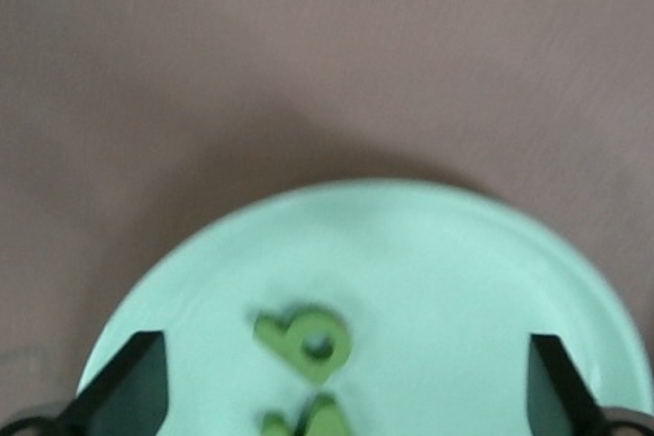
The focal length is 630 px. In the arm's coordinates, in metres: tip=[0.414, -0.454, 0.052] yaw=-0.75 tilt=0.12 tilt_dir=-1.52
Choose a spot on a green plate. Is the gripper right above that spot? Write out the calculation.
Green plate: pixel (436, 280)
Spot straight below the gripper: (342, 283)
Offset right in the picture ≈ 0.033 m
Offset up in the picture ≈ 0.000 m
Picture right, in the arm's axes = (cos(yaw), sin(yaw)) = (cos(-0.75), sin(-0.75)) = (0.732, -0.682)
Picture up, in the arm's axes = (-sin(yaw), cos(yaw)) = (0.682, 0.732)
Move = offset right * picture right + offset up * picture up = 0.033 * (0.732, -0.682) + 0.000 * (0.682, 0.732) = (0.024, -0.023) m
New position = tip + move = (0.414, -0.454) + (0.024, -0.023) = (0.438, -0.477) m
Distance to move = sqrt(0.024^2 + (-0.023)^2) = 0.033 m
Lined up (within 0.02 m)? 0.033 >= 0.02, so no
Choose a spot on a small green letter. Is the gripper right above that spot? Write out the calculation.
Small green letter: pixel (328, 435)
Spot straight below the gripper: (342, 283)
Offset right in the picture ≈ -0.007 m
Offset up in the picture ≈ -0.056 m
Picture right, in the arm's axes = (cos(yaw), sin(yaw)) = (cos(-0.75), sin(-0.75)) = (0.732, -0.682)
Picture up, in the arm's axes = (-sin(yaw), cos(yaw)) = (0.682, 0.732)
Move = offset right * picture right + offset up * picture up = -0.007 * (0.732, -0.682) + (-0.056) * (0.682, 0.732) = (-0.043, -0.036) m
New position = tip + move = (0.414, -0.454) + (-0.043, -0.036) = (0.371, -0.490) m
Distance to move = sqrt((-0.043)^2 + (-0.036)^2) = 0.056 m
Lined up (within 0.02 m)? 0.056 >= 0.02, so no
